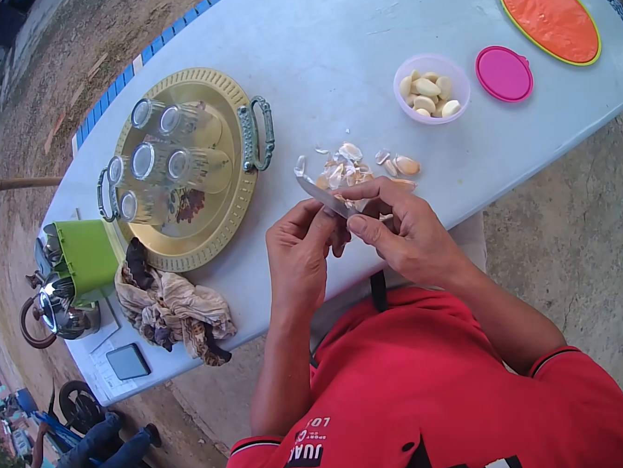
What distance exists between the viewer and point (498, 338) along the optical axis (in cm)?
27.2

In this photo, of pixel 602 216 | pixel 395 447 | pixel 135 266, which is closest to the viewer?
pixel 395 447

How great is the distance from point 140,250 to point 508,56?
677 millimetres

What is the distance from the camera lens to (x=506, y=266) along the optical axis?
0.909 metres

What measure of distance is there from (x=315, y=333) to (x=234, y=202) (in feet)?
0.914

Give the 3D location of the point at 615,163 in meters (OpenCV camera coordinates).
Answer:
(1.380, -0.339, 0.712)

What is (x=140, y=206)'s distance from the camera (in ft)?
1.534

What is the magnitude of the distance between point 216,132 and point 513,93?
0.455m

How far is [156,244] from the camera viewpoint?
468mm

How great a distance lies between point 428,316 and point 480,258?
19.2cm

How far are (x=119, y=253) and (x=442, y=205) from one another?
590 millimetres

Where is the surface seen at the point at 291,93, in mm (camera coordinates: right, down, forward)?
(-37, -206, 388)

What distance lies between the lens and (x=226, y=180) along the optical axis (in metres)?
0.417

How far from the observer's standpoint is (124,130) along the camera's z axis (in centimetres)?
43.5

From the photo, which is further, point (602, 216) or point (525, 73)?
point (602, 216)

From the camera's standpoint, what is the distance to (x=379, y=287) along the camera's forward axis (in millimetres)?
452

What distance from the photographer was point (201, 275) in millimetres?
447

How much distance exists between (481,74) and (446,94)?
75mm

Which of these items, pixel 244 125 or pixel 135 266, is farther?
pixel 135 266

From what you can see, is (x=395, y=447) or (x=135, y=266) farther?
(x=135, y=266)

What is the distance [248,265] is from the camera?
0.427 metres

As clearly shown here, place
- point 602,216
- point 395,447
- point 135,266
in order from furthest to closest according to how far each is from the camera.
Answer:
1. point 602,216
2. point 135,266
3. point 395,447

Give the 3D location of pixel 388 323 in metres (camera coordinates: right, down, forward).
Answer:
(0.108, 0.129, 0.387)
